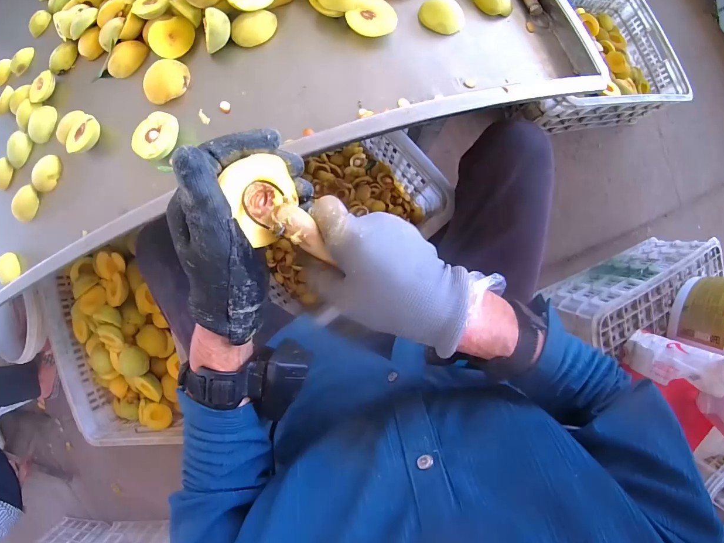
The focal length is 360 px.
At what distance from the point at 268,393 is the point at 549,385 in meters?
0.23

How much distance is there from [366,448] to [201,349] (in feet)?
0.48

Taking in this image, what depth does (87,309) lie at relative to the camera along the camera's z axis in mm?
545

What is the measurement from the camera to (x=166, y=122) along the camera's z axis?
14.93 inches

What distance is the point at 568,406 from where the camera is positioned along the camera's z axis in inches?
9.89

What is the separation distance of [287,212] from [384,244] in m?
0.07

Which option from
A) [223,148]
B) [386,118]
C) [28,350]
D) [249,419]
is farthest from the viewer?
[28,350]

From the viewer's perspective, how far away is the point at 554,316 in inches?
10.28

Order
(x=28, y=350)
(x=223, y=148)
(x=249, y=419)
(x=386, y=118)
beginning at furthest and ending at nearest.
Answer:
(x=28, y=350) → (x=386, y=118) → (x=249, y=419) → (x=223, y=148)

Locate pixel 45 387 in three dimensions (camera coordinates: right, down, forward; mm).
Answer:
(-953, 347, 735)

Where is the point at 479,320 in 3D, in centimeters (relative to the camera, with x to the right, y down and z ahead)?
(8.0, 3.2, 23.4)

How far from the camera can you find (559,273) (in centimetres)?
87.5

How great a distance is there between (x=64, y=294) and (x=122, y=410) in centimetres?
30.4

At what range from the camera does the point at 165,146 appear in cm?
38.1

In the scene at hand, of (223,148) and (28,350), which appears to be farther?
(28,350)

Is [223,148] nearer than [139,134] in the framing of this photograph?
Yes

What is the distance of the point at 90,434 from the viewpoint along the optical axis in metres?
0.56

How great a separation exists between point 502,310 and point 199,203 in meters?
0.21

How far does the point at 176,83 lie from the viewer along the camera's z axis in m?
0.39

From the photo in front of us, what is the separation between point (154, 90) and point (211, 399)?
1.338 ft

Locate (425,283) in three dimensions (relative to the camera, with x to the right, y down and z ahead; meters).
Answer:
(0.040, 0.007, 0.226)

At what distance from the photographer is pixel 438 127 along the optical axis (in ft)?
1.76
